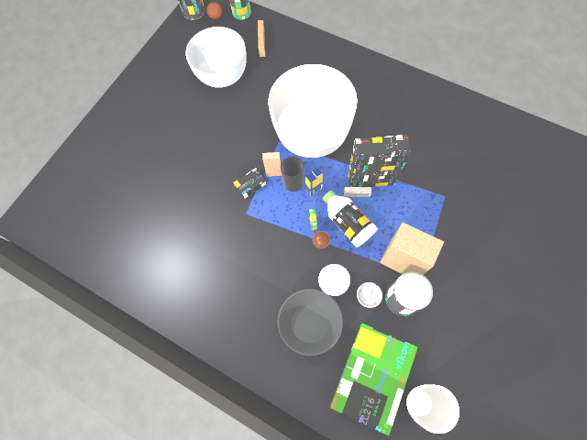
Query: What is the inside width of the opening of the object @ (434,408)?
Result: Approx. 7.5 cm.
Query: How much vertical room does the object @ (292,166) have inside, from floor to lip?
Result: Approx. 8.1 cm.
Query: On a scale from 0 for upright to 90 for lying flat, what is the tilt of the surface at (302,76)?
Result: Approx. 4 deg.
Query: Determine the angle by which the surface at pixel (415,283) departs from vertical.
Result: Approx. 90 deg.
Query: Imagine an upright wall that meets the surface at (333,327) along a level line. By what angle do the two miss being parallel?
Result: Approx. 35 deg.
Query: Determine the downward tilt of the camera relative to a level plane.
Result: Approx. 70 deg.
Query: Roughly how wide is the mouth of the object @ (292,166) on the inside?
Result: Approx. 4.8 cm.
